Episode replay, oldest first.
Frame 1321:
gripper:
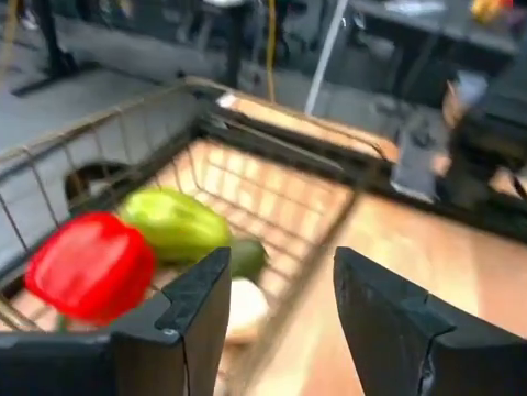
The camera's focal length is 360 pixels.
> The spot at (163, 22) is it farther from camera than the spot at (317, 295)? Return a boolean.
True
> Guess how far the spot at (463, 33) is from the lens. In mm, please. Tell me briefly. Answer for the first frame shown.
The depth is 692 mm.
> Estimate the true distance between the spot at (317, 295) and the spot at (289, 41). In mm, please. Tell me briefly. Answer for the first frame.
Just about 3077 mm.
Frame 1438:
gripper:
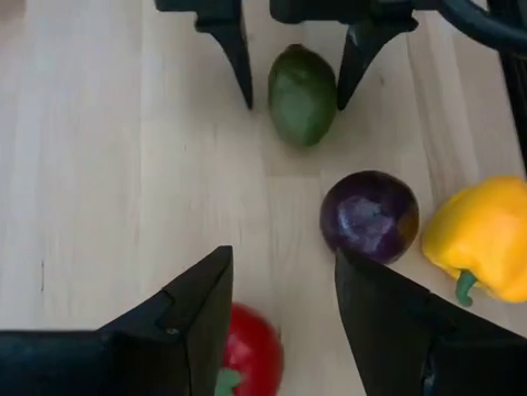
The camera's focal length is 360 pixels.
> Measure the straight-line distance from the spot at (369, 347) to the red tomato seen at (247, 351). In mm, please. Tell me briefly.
approx 118 mm
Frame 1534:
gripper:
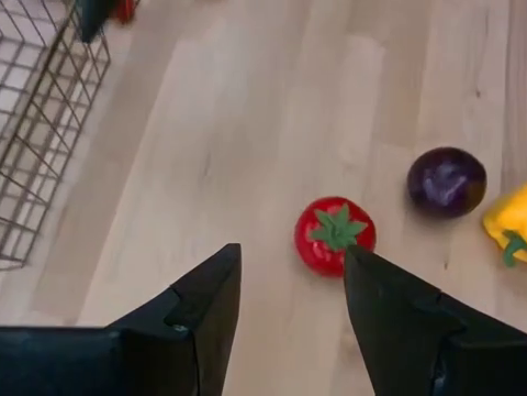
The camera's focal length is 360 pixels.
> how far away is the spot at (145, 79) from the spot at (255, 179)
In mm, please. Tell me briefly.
I'd say 163 mm.
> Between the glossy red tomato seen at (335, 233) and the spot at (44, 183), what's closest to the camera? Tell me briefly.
That's the glossy red tomato seen at (335, 233).
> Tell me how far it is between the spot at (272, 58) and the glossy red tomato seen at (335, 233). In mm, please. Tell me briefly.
Approximately 223 mm.
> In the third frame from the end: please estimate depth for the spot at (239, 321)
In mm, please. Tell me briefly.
It's about 271 mm away.
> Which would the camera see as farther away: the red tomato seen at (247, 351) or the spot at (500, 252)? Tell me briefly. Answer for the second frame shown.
My answer is the spot at (500, 252).
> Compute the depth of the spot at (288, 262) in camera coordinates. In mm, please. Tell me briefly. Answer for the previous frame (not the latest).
261 mm or so.
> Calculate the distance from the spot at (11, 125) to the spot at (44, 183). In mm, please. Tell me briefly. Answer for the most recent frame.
Somewhere around 76 mm.
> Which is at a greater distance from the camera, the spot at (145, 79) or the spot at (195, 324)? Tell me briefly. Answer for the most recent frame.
That would be the spot at (145, 79).
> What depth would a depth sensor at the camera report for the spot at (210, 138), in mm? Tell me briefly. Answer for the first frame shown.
526 mm, roughly.
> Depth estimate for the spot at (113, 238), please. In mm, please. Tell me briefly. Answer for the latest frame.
It's about 329 mm away.
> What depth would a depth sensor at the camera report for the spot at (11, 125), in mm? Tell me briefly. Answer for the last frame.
That's 354 mm.
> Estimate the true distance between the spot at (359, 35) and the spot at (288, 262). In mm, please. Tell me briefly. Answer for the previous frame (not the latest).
Estimated: 161 mm.
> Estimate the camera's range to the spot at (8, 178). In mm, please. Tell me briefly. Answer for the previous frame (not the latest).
Depth: 247 mm.
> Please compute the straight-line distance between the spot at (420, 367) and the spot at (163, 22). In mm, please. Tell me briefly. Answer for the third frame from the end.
It comes to 3582 mm.
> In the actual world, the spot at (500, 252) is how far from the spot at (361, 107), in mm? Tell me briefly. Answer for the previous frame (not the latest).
My estimate is 150 mm.
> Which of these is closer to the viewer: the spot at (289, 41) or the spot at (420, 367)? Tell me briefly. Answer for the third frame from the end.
the spot at (420, 367)
